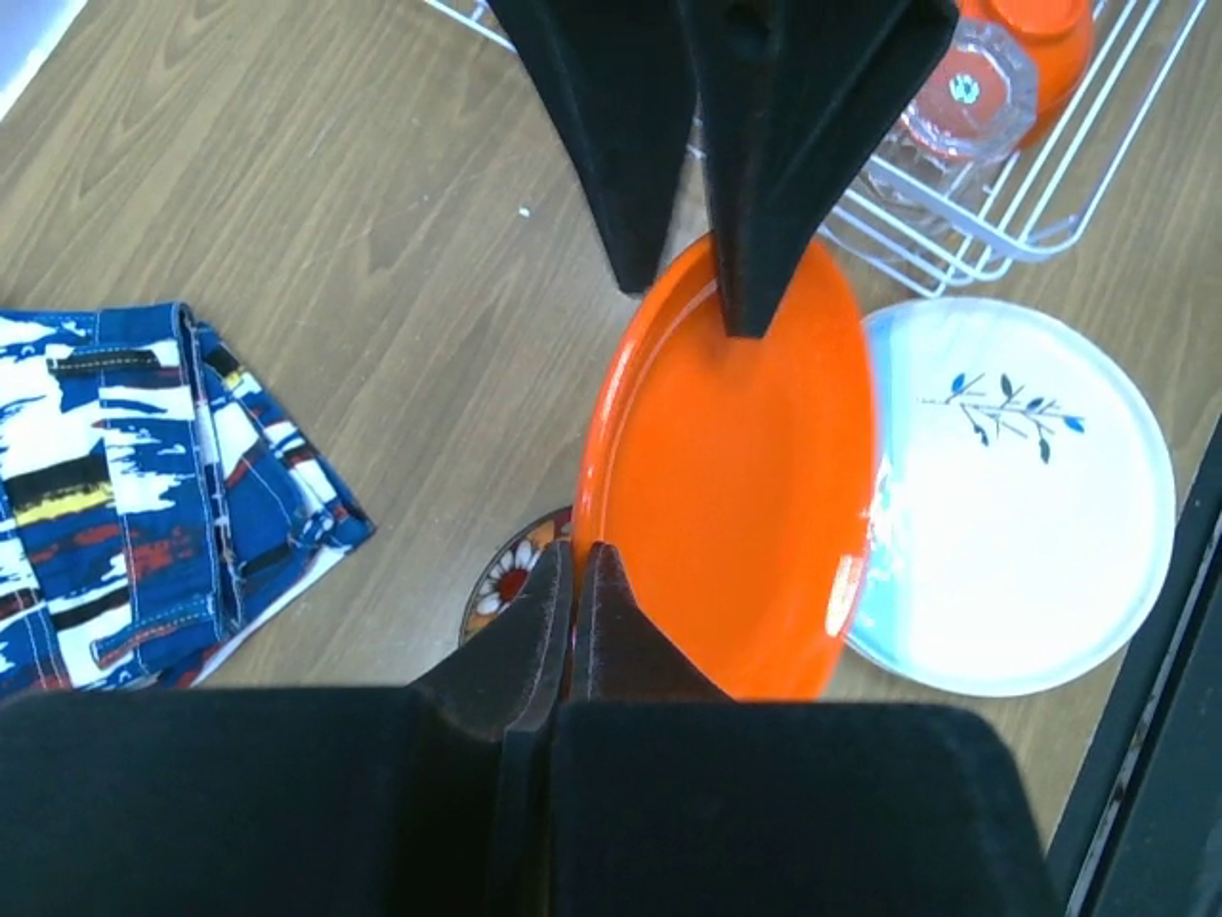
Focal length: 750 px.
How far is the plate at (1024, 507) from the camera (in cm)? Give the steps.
True size ≈ 20.6 cm
Edges: (1007, 694), (1026, 309)
Size in the image = √((1026 − 1007)² + (694 − 309)²) = 385 px
Depth = focal length × true size / size in the image = 750 × 20.6 / 385 = 40.1 cm
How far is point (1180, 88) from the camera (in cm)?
45.2
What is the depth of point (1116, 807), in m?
0.393
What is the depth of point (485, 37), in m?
0.444
